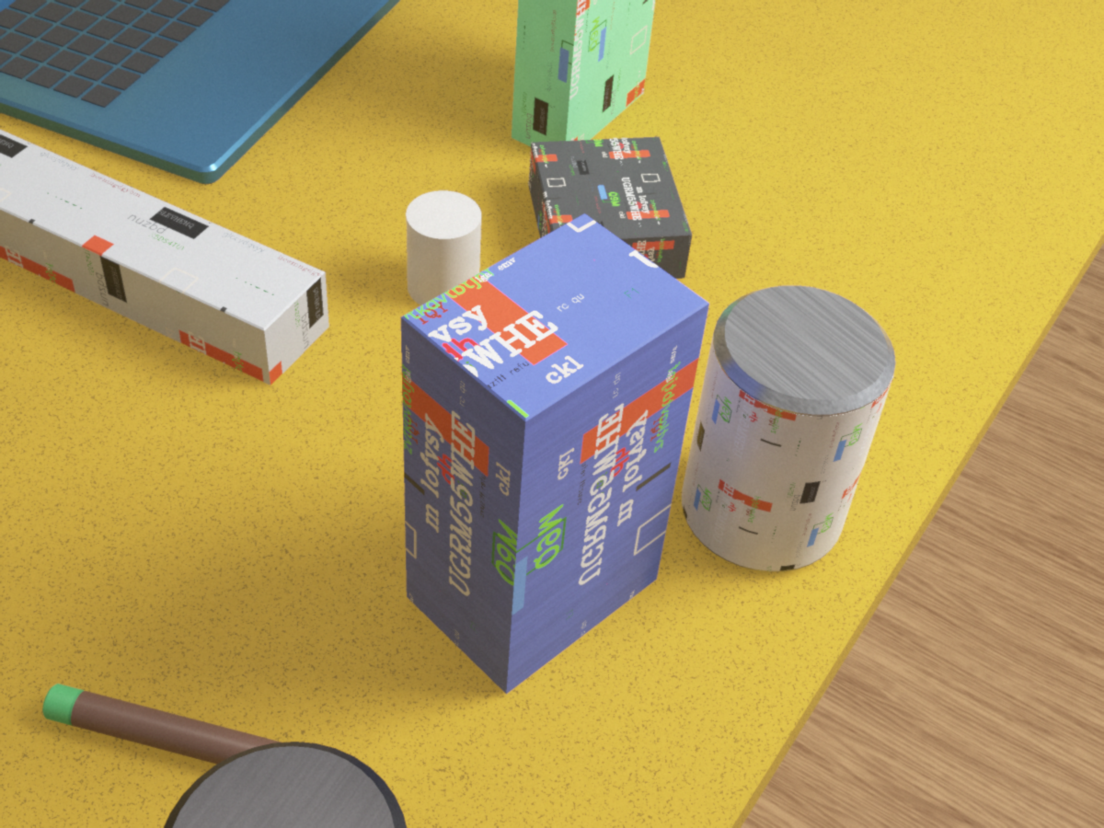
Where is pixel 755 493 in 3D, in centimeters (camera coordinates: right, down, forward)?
(8.5, 3.3, 60.1)

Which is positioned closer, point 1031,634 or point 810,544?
point 810,544

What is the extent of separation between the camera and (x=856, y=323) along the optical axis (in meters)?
0.59

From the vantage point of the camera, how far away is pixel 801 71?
0.91 meters

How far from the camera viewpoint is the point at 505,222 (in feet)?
2.60

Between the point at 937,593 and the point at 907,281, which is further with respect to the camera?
the point at 937,593

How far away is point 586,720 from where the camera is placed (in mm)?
585

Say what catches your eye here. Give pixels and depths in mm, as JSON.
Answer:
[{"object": "box", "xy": [613, 194], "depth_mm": 765}, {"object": "cylinder", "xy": [442, 243], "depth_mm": 710}]

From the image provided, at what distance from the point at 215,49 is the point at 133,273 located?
22.9cm

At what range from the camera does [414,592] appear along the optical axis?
2.004 ft

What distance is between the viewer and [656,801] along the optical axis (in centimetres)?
56.2

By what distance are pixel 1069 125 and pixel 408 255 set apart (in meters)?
0.43

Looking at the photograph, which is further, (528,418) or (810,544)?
(810,544)

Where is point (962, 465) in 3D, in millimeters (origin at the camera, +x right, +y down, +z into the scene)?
(203, 26, 717)

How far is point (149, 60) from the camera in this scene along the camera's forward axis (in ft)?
2.80

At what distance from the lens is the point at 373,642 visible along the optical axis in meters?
0.60

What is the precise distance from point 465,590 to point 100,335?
0.860 feet

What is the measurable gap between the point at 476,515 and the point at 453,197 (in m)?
0.25
